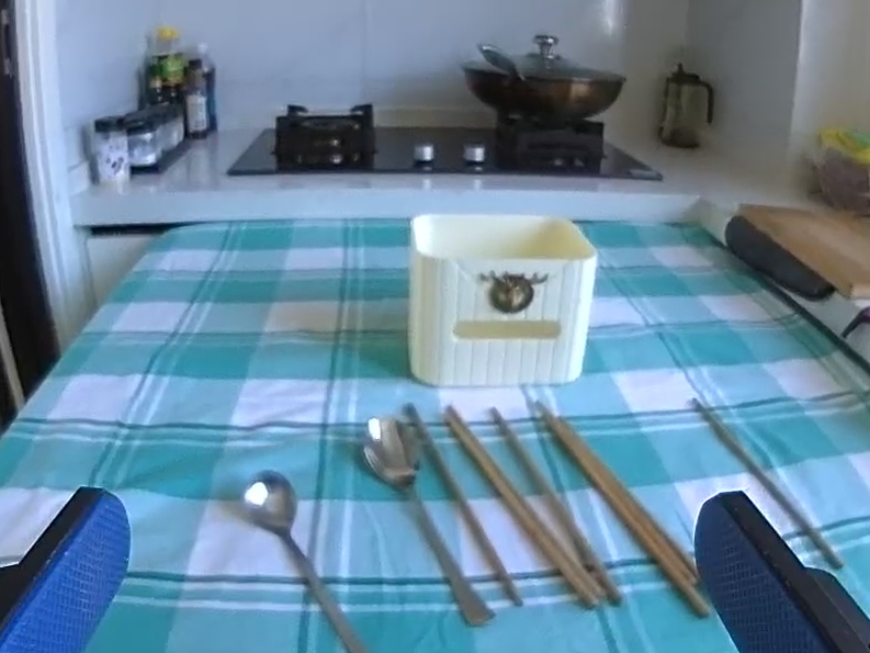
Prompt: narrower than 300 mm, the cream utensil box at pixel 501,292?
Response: yes

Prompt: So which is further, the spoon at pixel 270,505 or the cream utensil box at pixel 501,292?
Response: the cream utensil box

